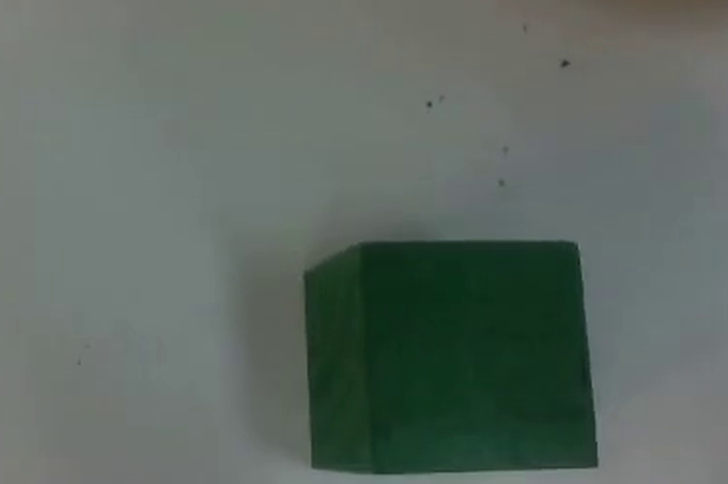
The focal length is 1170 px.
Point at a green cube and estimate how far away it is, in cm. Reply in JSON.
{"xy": [446, 346], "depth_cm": 24.5}
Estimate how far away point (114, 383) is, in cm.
28.2
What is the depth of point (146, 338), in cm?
28.5
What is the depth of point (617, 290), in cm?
30.9
